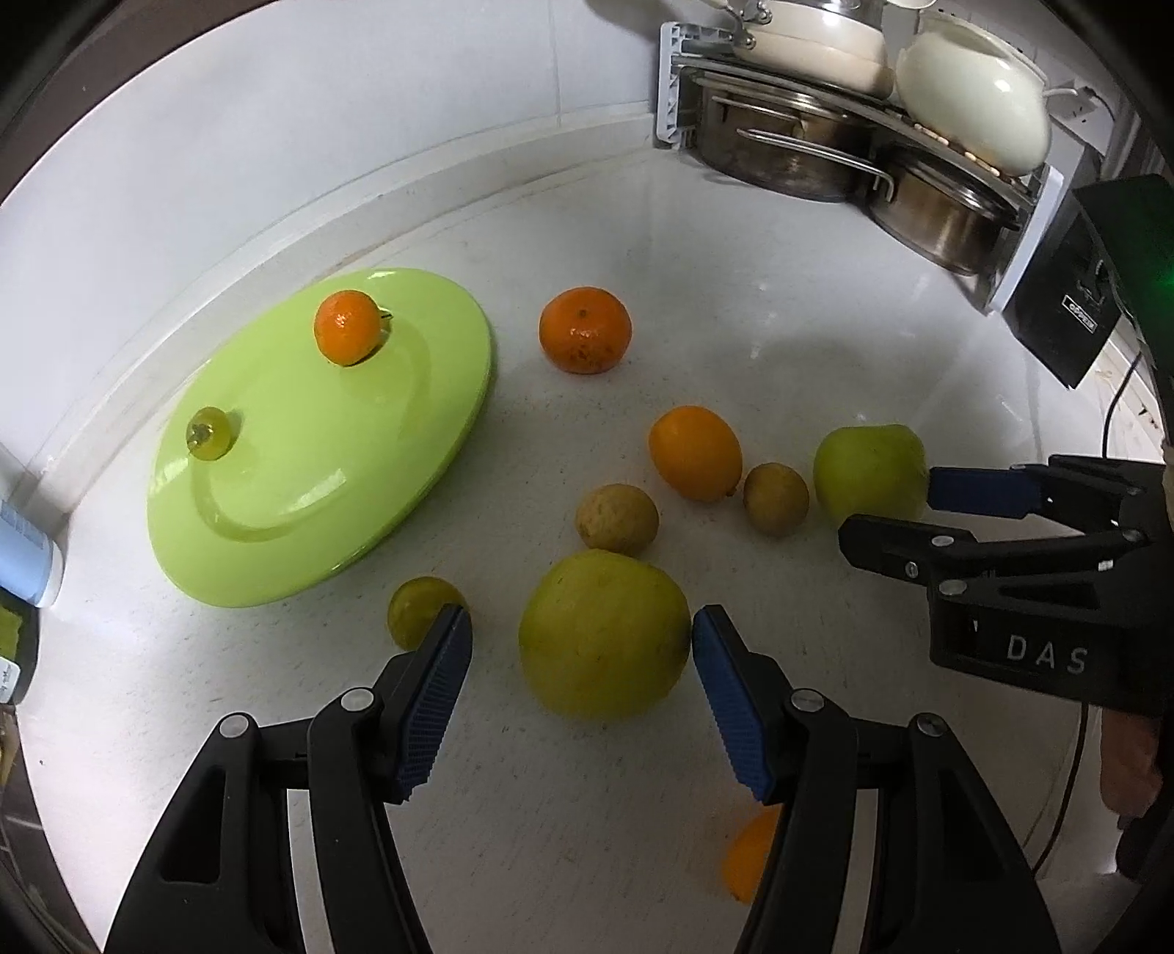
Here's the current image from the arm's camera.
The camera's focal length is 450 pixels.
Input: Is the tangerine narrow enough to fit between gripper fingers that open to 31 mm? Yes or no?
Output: no
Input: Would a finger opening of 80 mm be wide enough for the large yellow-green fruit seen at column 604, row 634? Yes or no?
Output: yes
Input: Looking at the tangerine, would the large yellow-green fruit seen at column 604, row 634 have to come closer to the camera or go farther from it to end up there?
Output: farther
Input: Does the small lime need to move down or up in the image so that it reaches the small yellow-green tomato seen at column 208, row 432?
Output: up
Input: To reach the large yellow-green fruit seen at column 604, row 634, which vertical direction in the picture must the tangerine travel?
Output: down
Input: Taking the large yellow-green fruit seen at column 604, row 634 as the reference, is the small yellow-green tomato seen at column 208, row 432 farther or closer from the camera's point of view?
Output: farther
